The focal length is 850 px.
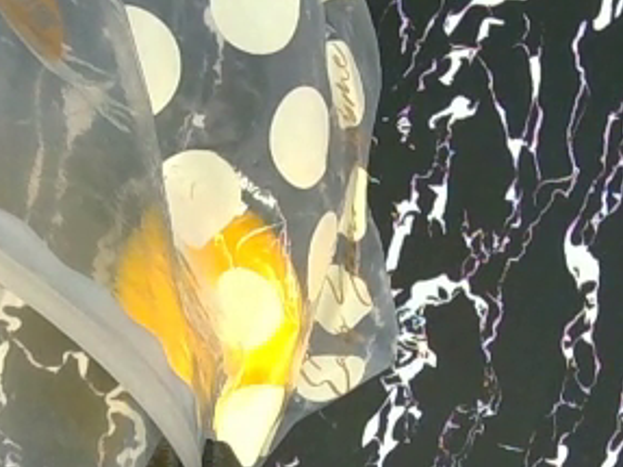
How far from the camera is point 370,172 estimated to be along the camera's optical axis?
0.363 m

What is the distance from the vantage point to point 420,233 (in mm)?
379

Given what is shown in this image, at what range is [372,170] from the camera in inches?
14.31

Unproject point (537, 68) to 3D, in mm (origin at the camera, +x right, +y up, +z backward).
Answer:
(95, 69, -388)

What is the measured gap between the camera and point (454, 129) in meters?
0.377

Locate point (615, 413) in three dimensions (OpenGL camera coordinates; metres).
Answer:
(0.155, -0.093, -0.448)

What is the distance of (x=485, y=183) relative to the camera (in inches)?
15.28

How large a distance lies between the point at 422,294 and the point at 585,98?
0.112 meters

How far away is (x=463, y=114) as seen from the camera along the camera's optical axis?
0.377 m

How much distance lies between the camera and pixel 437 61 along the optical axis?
36.7cm

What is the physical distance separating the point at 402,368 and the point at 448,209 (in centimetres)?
7.3

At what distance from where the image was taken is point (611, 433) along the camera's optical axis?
44.9cm

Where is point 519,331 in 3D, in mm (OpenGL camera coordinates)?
(97, -47, -411)

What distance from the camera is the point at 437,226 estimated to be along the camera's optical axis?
382 mm
